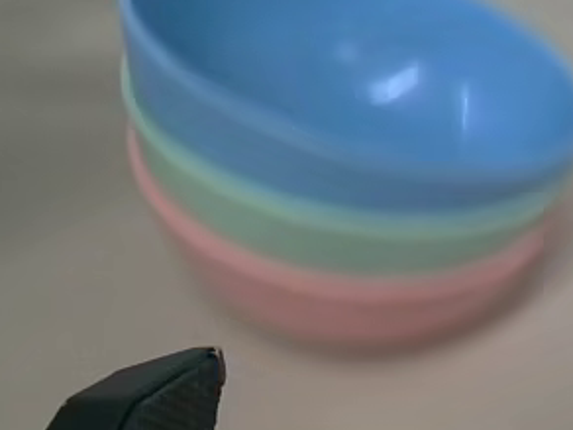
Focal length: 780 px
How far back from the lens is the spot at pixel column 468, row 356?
23.8 cm
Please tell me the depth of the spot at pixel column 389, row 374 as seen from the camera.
23.4 cm
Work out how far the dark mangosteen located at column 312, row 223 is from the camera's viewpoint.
I don't see any dark mangosteen in this image.
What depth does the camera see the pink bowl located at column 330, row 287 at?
20.6 cm
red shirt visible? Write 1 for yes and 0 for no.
0
